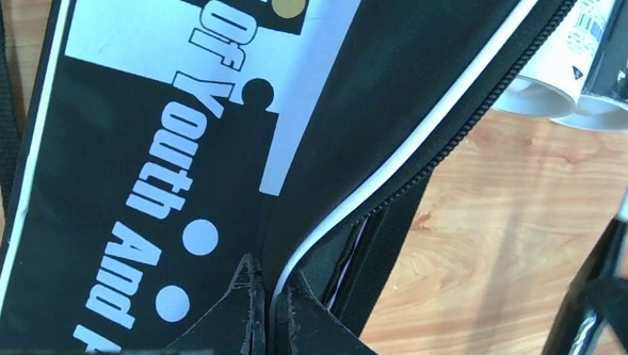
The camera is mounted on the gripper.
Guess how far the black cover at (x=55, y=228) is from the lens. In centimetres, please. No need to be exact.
17 cm.
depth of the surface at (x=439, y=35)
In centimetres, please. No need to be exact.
12 cm.
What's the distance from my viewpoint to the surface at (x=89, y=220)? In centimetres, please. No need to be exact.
18 cm.
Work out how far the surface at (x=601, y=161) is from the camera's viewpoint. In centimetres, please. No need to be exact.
40 cm.
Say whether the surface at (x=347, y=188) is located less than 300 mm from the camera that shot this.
Yes.
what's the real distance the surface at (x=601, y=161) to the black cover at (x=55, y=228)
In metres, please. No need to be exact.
0.41 m.
